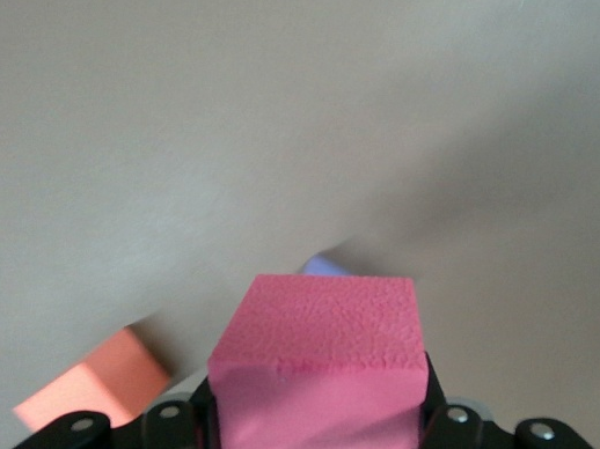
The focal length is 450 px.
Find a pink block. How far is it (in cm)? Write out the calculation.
Pixel: (319, 369)
Edges: (210, 381), (426, 381)
Apparent span = 426 - 210 = 216 px
Real span ~ 6.1 cm
Depth = focal length * real span / apparent span = 450 * 6.1 / 216 = 12.7 cm
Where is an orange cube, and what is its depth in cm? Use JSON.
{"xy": [117, 378], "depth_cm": 32.9}
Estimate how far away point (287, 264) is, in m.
0.363
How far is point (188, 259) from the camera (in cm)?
36.0
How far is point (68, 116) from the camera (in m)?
0.340
